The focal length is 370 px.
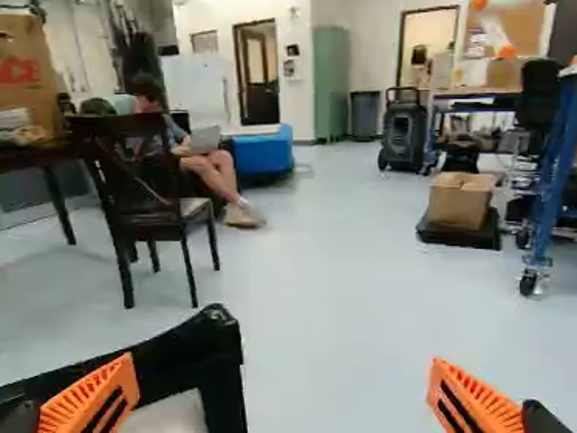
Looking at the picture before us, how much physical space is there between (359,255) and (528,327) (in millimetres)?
1009

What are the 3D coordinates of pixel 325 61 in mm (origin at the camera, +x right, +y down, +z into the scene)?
(622, -2546, 6742)

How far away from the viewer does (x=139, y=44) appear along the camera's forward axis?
374.1cm

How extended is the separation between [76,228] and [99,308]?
1.551m

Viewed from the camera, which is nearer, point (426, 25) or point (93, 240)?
point (93, 240)

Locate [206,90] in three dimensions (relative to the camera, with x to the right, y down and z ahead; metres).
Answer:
(-1.442, -2.152, 6.953)

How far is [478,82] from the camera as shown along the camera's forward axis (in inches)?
167.86

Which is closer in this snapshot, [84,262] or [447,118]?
[84,262]

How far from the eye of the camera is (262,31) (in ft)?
22.236

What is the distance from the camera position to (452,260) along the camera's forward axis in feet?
7.228

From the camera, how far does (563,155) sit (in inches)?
65.16

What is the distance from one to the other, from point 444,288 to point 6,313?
223.5 cm

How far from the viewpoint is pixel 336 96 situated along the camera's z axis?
722.5 cm

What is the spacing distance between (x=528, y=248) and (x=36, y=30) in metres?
3.061

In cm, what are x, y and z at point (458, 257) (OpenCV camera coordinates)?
(103.7, 25.8, 224.3)

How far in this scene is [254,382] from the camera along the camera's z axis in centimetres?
125.8

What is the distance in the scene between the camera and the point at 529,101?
3.582 metres

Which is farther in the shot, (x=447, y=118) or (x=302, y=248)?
(x=447, y=118)

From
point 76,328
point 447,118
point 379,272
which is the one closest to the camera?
point 76,328

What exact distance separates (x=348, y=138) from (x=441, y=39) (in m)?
2.178

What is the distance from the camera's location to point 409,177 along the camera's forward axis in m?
4.433

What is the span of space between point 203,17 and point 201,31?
214 millimetres

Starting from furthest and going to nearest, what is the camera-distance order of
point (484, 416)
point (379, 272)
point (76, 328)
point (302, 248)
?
point (302, 248) → point (379, 272) → point (76, 328) → point (484, 416)
